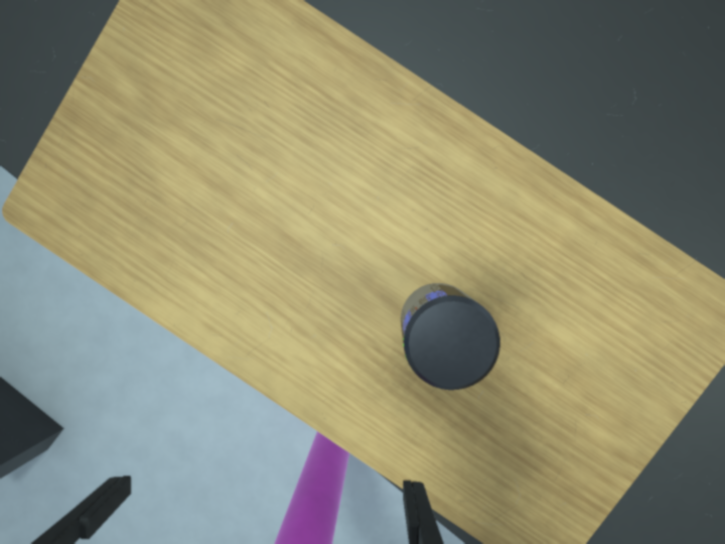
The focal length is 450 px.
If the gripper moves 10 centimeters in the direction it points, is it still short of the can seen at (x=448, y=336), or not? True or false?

true

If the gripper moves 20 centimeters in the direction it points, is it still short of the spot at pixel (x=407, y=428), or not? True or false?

true

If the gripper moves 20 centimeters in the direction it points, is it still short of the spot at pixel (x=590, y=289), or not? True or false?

true

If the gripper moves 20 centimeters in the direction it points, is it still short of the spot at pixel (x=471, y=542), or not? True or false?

true

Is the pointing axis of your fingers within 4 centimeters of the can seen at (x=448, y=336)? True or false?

false

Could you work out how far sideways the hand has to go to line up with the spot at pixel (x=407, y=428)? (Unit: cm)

6.8 to the right

